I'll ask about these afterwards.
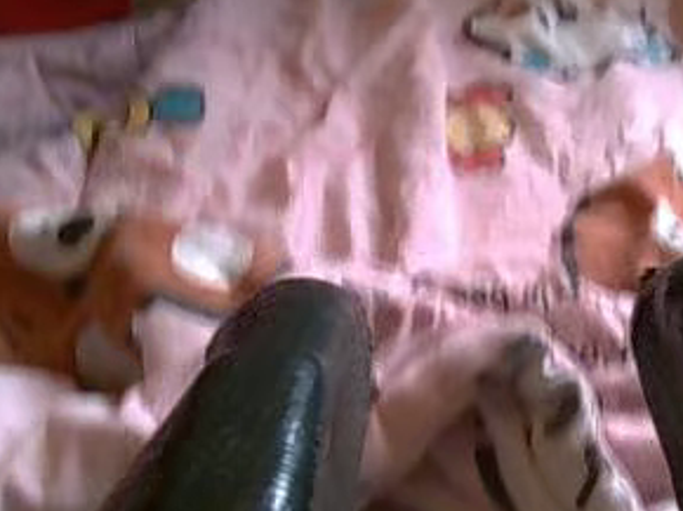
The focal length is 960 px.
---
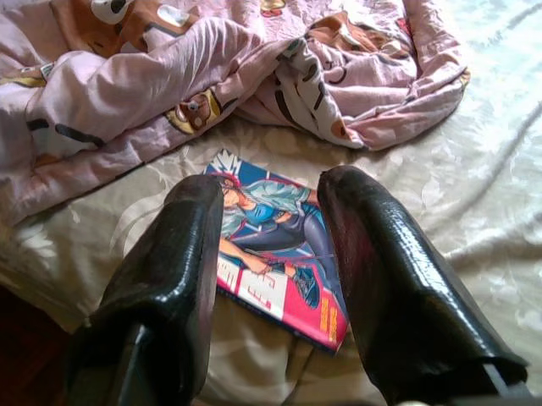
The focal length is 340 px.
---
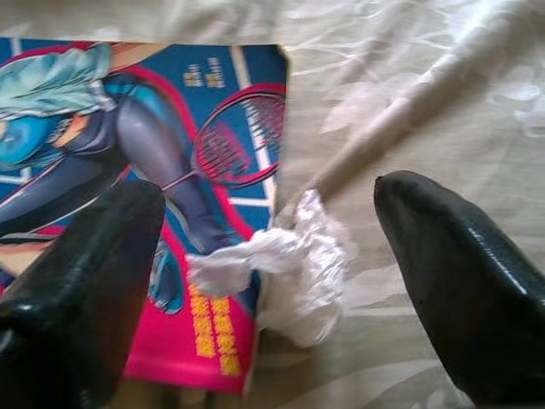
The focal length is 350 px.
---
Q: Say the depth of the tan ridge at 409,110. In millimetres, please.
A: 178 mm
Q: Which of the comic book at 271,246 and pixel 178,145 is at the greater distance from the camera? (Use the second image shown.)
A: pixel 178,145
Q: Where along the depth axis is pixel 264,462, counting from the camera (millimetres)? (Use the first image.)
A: 65 mm
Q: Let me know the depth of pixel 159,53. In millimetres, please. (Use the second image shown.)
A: 375 mm
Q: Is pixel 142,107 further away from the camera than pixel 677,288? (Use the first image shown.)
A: yes
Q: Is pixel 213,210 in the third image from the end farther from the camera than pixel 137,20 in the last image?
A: yes
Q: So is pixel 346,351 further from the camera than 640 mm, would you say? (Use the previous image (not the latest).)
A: no
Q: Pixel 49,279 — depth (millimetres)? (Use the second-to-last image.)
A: 360 mm
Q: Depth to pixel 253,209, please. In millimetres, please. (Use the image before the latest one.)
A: 375 mm
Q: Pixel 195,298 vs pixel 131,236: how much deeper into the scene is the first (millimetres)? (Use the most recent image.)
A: 64 mm
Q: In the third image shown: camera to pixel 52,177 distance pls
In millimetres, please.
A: 156 mm
